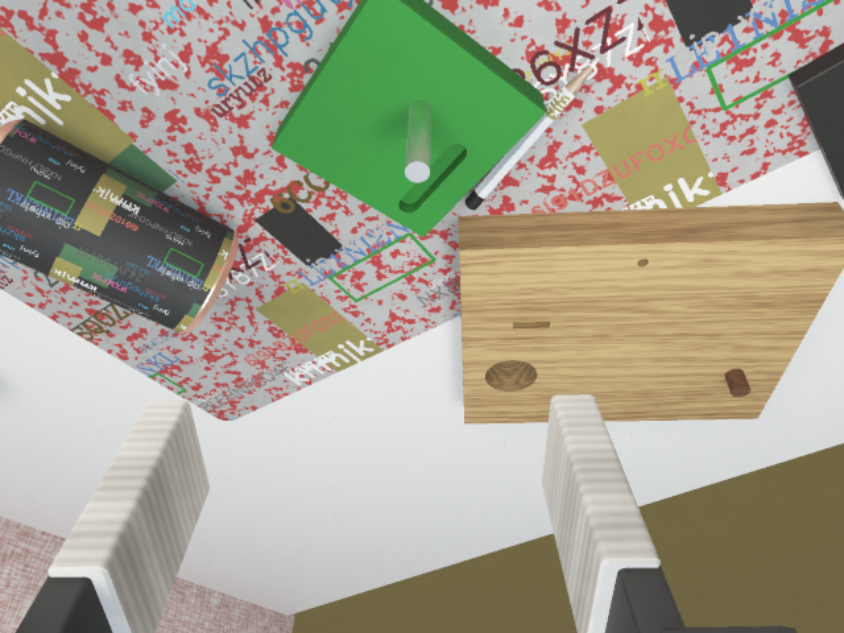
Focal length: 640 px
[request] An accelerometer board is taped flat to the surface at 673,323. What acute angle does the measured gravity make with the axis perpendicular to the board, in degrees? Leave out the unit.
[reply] 0
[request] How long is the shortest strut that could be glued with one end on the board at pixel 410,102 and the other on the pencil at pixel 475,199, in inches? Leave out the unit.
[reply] 0.2
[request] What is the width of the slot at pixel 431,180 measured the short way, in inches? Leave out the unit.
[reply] 0.4
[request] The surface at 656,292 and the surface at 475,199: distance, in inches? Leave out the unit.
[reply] 4.7
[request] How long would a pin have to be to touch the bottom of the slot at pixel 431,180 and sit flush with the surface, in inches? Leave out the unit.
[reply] 0.3
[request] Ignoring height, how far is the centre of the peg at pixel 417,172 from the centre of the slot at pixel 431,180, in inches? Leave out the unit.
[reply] 1.6
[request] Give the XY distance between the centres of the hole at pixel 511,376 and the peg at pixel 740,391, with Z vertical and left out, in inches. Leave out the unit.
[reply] 5.8
